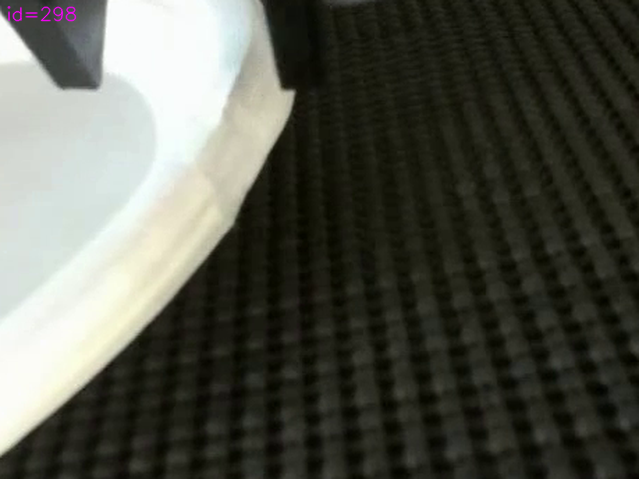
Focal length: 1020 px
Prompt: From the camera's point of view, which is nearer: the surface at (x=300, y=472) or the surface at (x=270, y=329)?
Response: surface at (x=300, y=472)

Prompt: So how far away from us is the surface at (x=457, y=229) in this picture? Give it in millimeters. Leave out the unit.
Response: 164

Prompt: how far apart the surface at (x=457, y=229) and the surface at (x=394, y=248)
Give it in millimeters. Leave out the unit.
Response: 11

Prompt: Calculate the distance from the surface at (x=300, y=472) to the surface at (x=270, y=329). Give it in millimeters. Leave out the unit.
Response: 30

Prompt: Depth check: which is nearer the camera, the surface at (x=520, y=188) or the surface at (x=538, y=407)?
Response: surface at (x=538, y=407)

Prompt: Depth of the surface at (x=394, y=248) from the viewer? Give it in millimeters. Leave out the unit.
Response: 164

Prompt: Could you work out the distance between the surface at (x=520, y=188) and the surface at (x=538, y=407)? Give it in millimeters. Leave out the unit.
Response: 50

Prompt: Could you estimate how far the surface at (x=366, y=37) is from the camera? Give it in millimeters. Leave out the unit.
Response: 232

